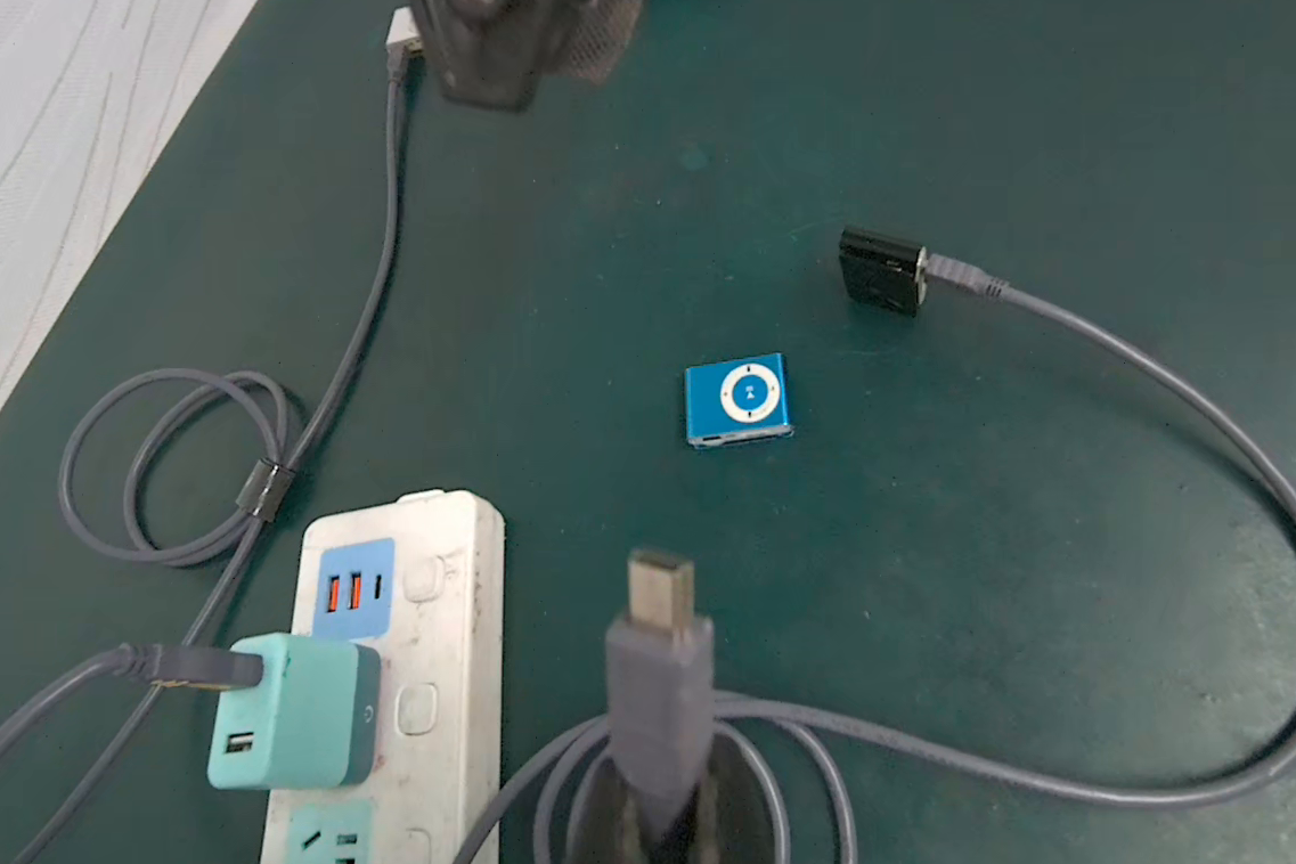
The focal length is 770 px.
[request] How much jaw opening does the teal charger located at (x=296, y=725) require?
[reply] I'd say 4.7 centimeters.
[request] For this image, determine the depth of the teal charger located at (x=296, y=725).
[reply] Roughly 23.0 centimeters.
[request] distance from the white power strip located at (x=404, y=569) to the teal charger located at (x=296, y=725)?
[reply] Best guess: 6.5 centimeters.
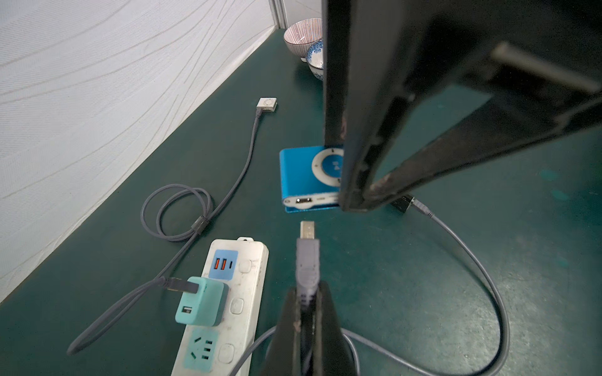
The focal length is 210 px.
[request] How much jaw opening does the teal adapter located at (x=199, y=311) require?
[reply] I'd say 4.6 centimeters.
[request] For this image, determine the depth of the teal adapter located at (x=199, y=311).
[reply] Roughly 20.7 centimeters.
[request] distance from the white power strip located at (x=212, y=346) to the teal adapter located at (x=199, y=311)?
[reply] Best guess: 5.2 centimeters.
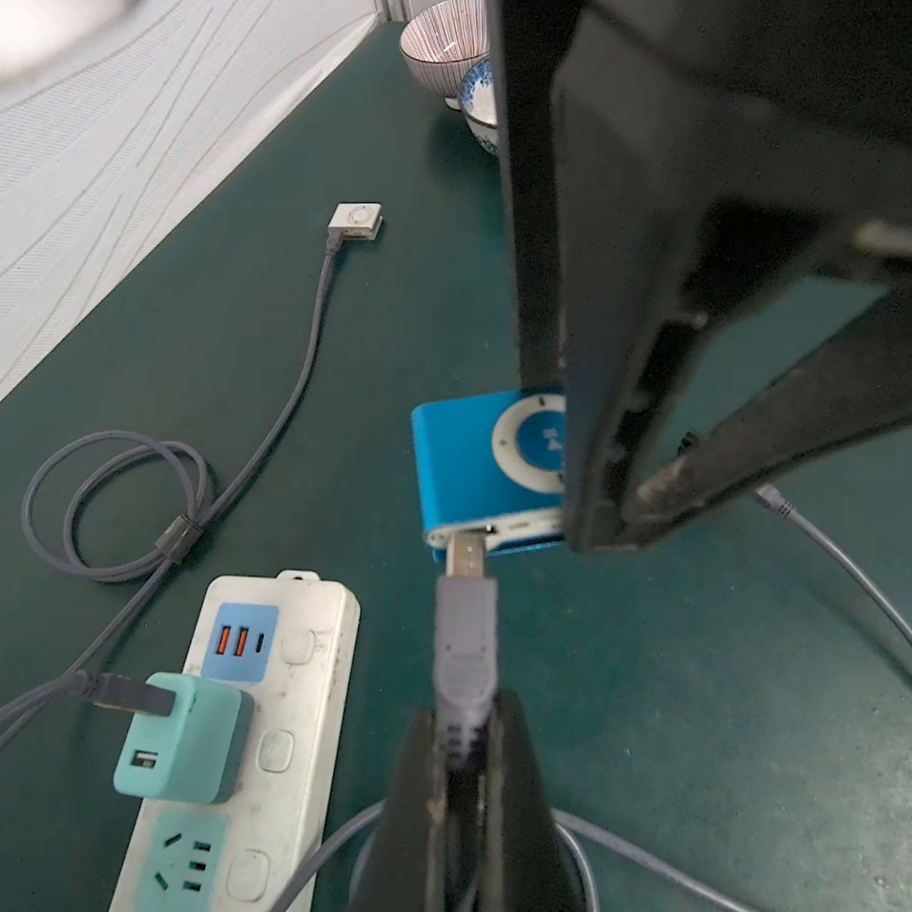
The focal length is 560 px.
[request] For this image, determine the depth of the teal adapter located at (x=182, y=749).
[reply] Roughly 21.3 centimeters.
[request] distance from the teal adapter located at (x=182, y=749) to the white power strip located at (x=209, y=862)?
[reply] Best guess: 5.5 centimeters.
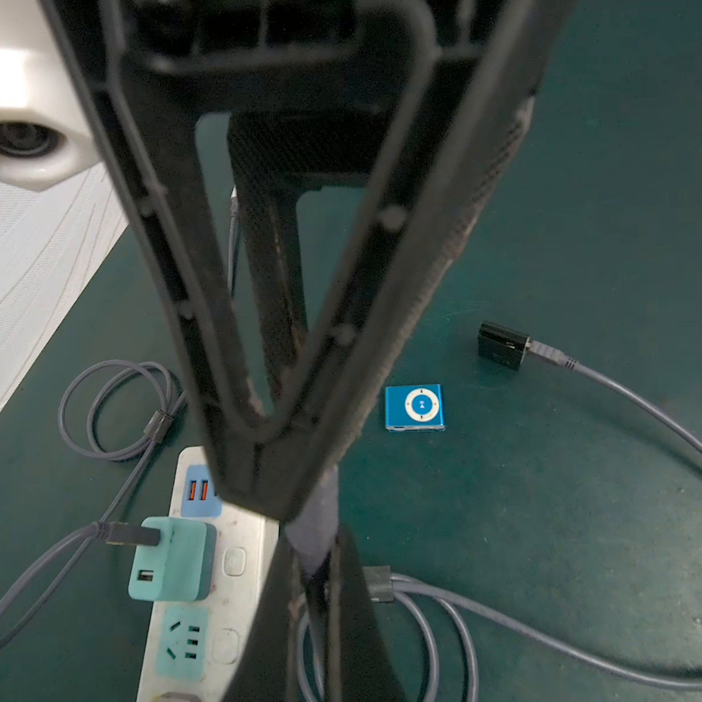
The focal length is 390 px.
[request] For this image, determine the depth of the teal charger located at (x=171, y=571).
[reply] Roughly 22.1 centimeters.
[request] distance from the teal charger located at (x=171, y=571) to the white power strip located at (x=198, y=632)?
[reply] Best guess: 5.1 centimeters.
